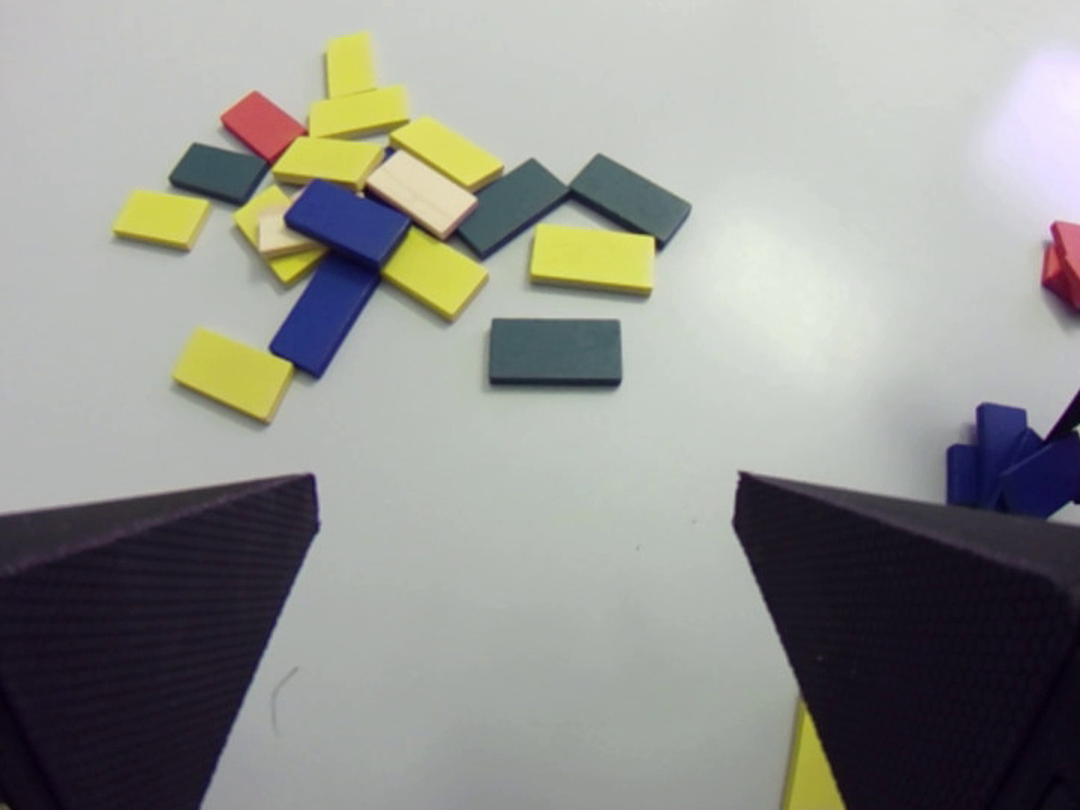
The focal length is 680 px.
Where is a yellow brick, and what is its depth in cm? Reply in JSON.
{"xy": [581, 257], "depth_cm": 23.1}
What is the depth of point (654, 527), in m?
0.19
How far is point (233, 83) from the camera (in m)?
0.29
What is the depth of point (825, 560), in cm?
8.1
